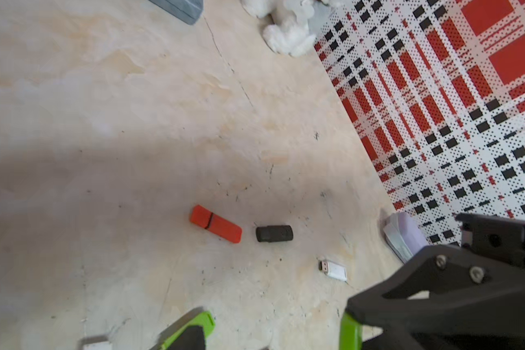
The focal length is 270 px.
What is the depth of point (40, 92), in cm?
22.0
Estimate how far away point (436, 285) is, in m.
0.150
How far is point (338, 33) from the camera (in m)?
0.752
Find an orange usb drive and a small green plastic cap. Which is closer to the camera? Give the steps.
Orange usb drive: at (204, 218), depth ≈ 27.3 cm
Small green plastic cap: at (351, 330), depth ≈ 11.9 cm
Compare the depths: 11.9 < 27.3
Answer: small green plastic cap
